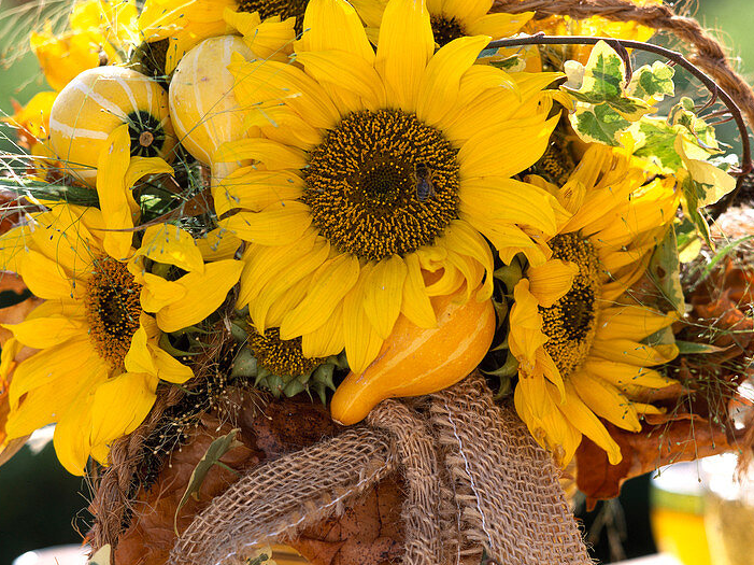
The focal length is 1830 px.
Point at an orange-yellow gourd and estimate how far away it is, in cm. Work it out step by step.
Position in the image: (418, 357)
Edges: (331, 413), (495, 311)
Apparent span = √((495 - 331)² + (413 - 311)²) = 193 px
True span ≈ 8.2 cm
Distance from the camera = focal length × true span / apparent span = 1830 × 8.2 / 193 = 77.8 cm
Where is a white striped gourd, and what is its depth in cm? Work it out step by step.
Position in the image: (104, 115)
Edges: (48, 133), (168, 101)
Apparent span = √((168 - 48)² + (133 - 101)²) = 124 px
True span ≈ 5.4 cm
Distance from the camera = focal length × true span / apparent span = 1830 × 5.4 / 124 = 79.7 cm
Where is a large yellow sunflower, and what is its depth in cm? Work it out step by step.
Position in the image: (380, 177)
Edges: (284, 336), (465, 38)
Apparent span = √((465 - 284)² + (336 - 38)²) = 349 px
True span ≈ 14.7 cm
Distance from the camera = focal length × true span / apparent span = 1830 × 14.7 / 349 = 77.1 cm
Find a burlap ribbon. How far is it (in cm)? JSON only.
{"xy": [441, 547], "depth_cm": 76.5}
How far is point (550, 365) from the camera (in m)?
0.795
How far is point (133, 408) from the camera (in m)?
0.789
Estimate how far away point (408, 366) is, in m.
0.775
